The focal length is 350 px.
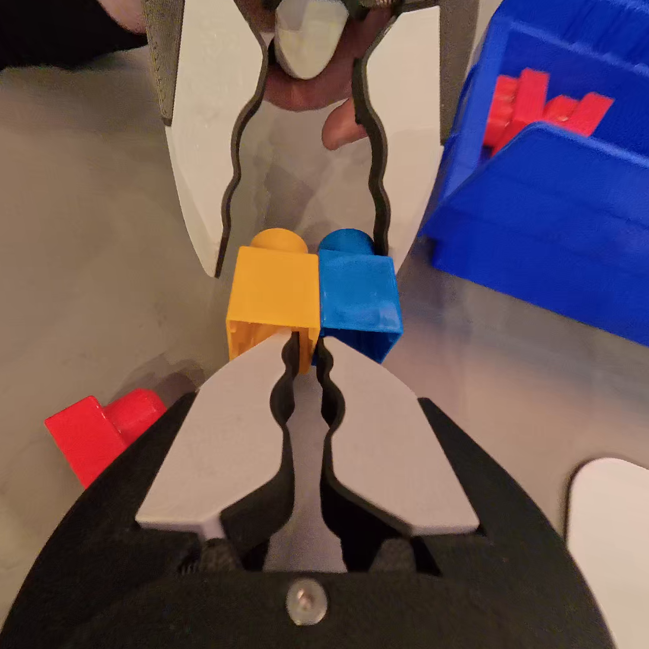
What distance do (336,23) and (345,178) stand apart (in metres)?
0.121

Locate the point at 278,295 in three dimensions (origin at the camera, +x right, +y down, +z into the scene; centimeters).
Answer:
(-1.7, -0.9, 12.4)

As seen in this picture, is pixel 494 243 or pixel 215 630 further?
pixel 494 243

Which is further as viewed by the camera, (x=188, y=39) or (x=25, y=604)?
(x=188, y=39)

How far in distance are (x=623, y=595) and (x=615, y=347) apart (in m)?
0.140

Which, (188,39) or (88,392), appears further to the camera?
(88,392)

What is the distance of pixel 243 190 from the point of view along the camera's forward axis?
9.46 inches

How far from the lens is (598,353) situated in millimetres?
227

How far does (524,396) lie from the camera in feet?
0.670

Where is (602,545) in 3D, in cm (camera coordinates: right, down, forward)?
(13.7, 11.0, 16.9)

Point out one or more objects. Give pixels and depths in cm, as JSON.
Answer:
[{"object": "blue bin", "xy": [592, 176], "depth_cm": 15.0}, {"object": "grey worktop", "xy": [26, 234], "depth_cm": 19.8}, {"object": "yellow block", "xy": [273, 288], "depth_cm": 12.6}, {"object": "blue block", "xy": [358, 293], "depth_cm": 13.4}]

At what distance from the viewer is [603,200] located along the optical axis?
0.157 m

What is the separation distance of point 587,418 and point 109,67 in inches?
15.92

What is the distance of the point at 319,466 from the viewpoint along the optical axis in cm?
16.7

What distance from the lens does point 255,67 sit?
0.411ft

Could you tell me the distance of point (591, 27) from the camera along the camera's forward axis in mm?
273

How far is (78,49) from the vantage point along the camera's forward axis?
24.7 cm

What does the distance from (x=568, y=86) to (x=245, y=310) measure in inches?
13.00
